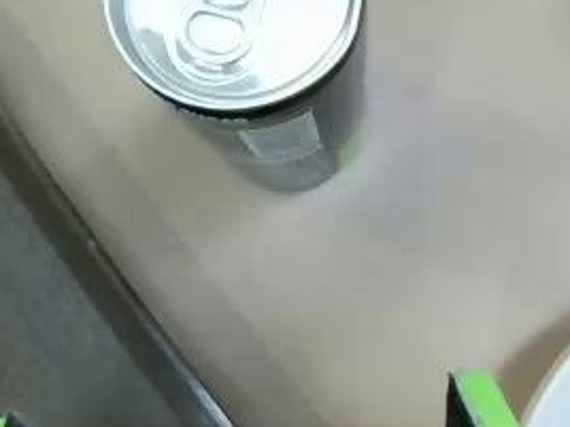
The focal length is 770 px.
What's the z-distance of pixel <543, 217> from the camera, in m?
0.244 meters.
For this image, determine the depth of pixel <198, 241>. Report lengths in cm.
23.6 centimeters.
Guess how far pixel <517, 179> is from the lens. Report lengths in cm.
24.5 centimeters.
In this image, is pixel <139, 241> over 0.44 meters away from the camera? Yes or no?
No.
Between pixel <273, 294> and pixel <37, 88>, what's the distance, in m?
0.100 meters.
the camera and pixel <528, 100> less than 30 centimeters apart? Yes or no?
Yes.
